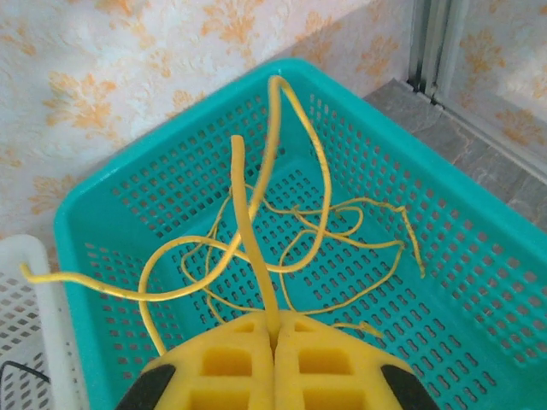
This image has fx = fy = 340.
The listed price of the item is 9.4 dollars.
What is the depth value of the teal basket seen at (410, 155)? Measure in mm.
226
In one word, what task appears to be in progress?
Grasping
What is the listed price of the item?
The listed price of the item is 9.4 dollars.
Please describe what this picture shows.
A yellow gripper is positioned over a teal perforated plastic basket containing tangled yellow cords, with part of a white basket beside it and floral-patterned wallpaper behind.
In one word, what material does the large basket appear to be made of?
Plastic
